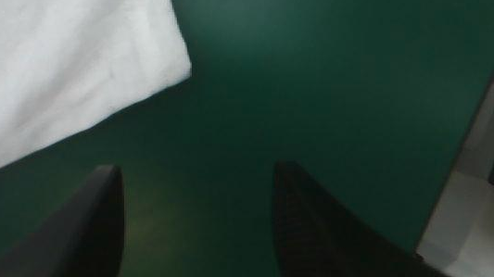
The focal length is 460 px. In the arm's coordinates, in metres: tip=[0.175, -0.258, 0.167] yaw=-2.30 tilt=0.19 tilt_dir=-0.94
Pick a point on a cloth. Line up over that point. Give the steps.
Cloth: pixel (40, 27)
Spot straight below the gripper: (188, 112)
Error right in the image ≈ -0.062 m
Error up in the image ≈ 0.041 m
Image right, in the arm's axes = (cos(yaw), sin(yaw)) = (cos(-2.30), sin(-2.30)) = (-0.666, -0.746)
Image up, in the arm's axes = (-sin(yaw), cos(yaw)) = (0.746, -0.666)
Move = error right × image right + error up × image up = -0.062 × (-0.666, -0.746) + 0.041 × (0.746, -0.666) = (0.072, 0.019) m
New position = tip + move = (0.175, -0.258) + (0.072, 0.019) = (0.247, -0.239) m
Length of the move = √(0.072² + 0.019²) = 0.074 m
Lined up already (within 0.02 m)? 0.074 ≥ 0.02, so no
